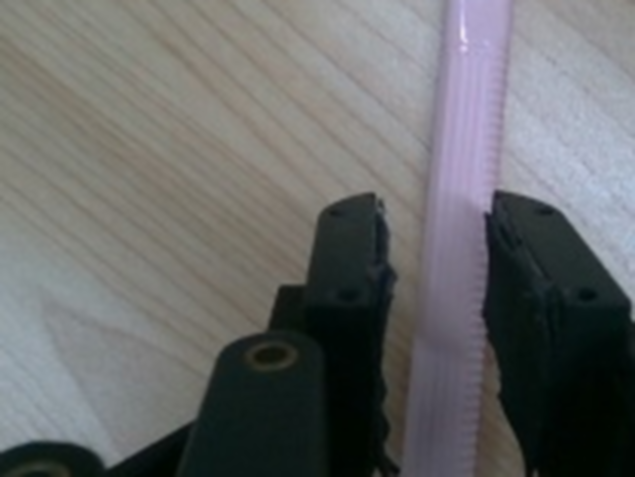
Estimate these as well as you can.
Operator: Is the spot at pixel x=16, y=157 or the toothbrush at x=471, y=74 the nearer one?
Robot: toothbrush at x=471, y=74
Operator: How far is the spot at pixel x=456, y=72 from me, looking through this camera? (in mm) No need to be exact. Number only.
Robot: 127
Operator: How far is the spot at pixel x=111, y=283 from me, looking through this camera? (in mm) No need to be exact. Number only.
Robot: 140
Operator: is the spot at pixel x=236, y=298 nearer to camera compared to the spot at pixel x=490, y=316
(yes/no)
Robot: no
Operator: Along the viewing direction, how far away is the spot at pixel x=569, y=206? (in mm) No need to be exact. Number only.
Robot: 121
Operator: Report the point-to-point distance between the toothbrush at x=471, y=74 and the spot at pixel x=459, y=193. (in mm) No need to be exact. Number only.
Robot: 29
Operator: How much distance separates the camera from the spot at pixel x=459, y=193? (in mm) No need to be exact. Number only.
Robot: 111
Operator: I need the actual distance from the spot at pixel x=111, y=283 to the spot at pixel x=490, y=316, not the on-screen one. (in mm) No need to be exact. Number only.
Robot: 80
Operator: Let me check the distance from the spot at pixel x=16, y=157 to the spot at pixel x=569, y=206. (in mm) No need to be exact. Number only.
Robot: 114
